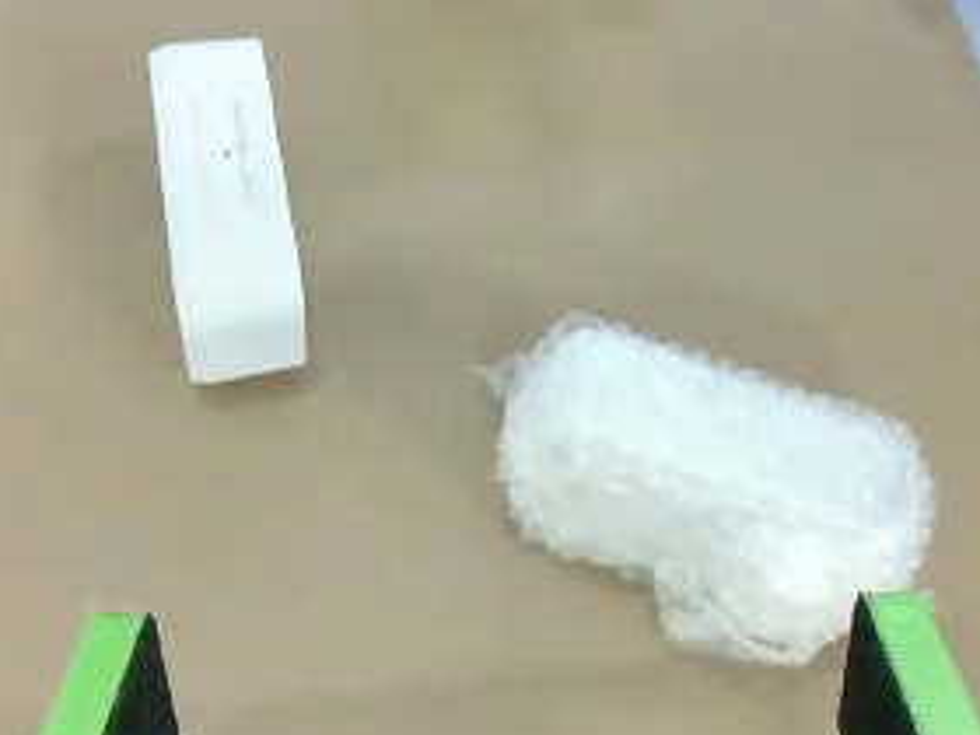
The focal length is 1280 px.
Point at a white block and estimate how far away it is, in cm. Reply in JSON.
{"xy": [232, 250], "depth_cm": 46.7}
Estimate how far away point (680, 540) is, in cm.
43.6
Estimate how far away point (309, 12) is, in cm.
61.7
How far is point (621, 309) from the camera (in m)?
0.548
